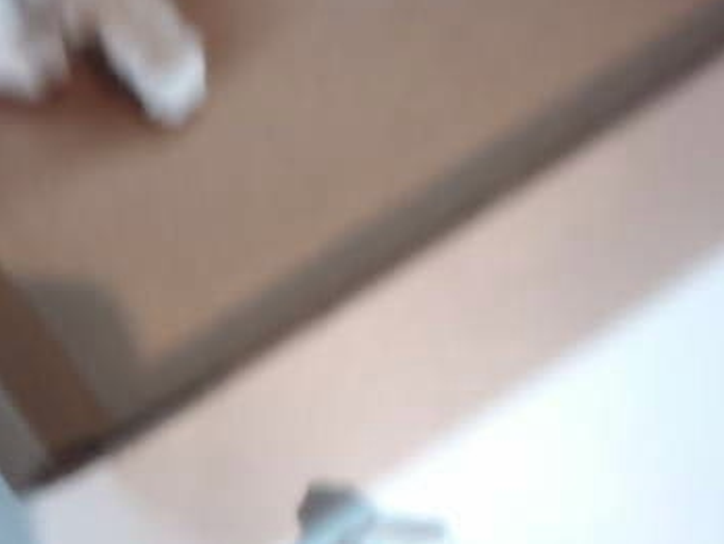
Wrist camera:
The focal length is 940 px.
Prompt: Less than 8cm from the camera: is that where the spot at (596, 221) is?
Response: No

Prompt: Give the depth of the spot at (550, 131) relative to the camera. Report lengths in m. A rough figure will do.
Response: 0.18m

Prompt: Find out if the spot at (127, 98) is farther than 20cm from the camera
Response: No

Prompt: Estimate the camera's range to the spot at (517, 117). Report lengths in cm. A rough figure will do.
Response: 18cm

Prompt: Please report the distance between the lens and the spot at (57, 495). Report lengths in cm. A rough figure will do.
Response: 16cm

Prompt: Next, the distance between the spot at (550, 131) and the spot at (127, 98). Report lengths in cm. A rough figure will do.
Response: 8cm

